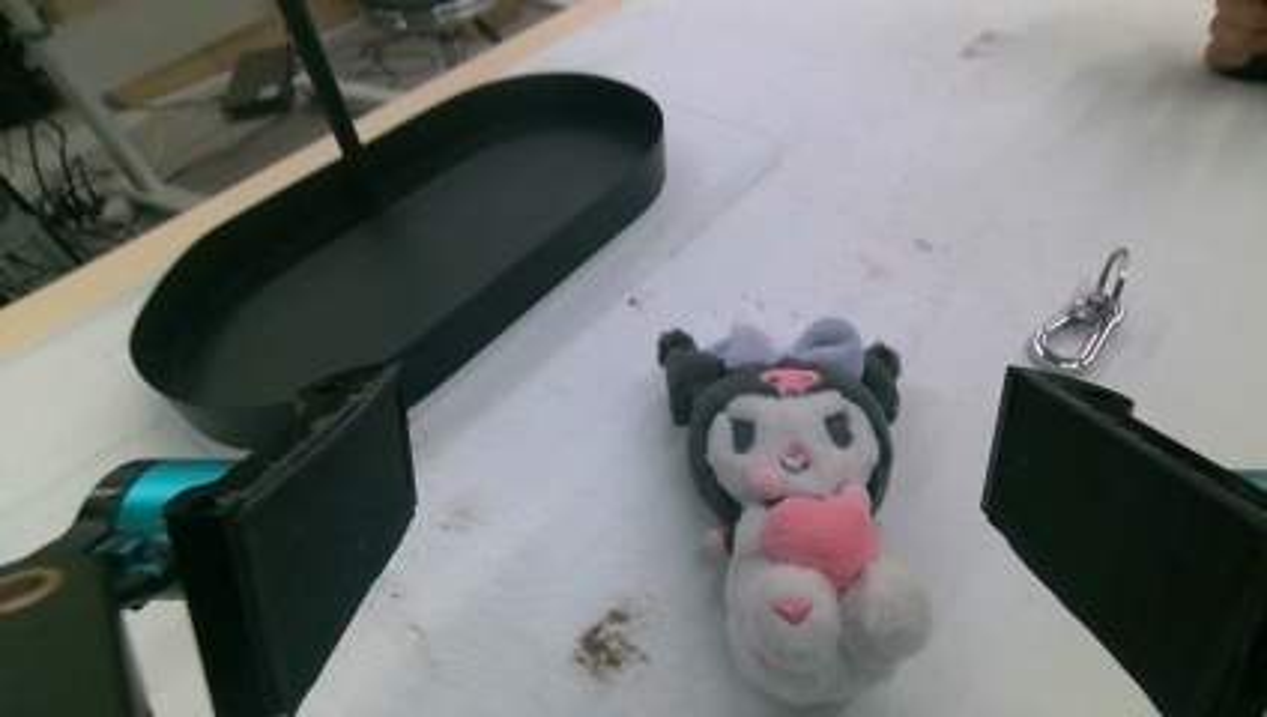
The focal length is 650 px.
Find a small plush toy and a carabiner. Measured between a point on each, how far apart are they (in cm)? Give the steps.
Small plush toy: pixel (790, 410), depth: about 19.4 cm
Carabiner: pixel (1092, 315), depth: about 27.2 cm
Difference in the image plane: about 15.0 cm
Depth difference = 27.2 - 19.4 = 7.8 cm
Total distance = sqrt(difference in the image plane^2 + depth difference^2) = sqrt(15.0^2 + 7.8^2) = 16.9 cm
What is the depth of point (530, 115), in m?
0.431
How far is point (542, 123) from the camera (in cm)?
43.0
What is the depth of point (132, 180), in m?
1.540
